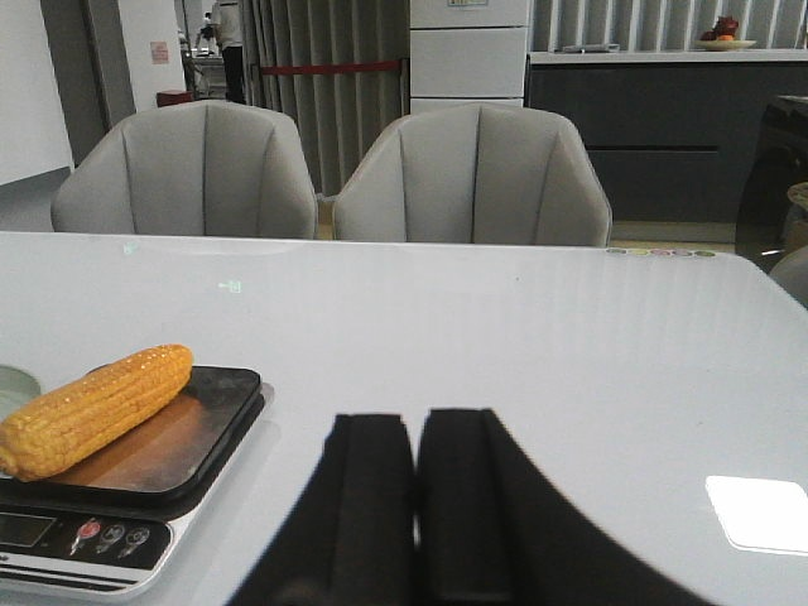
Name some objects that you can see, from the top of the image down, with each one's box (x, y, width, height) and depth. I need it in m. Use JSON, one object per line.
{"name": "gray chair", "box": [50, 101, 267, 138], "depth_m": 1.223}
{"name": "gray chair", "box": [333, 104, 278, 142], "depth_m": 1.153}
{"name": "gray chair", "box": [769, 246, 39, 62], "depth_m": 0.728}
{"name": "yellow corn cob", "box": [0, 345, 193, 136], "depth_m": 0.359}
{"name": "digital kitchen scale", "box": [0, 366, 271, 235], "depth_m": 0.345}
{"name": "black tray", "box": [0, 366, 264, 152], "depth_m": 0.375}
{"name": "white paper square", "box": [706, 476, 102, 80], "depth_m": 0.383}

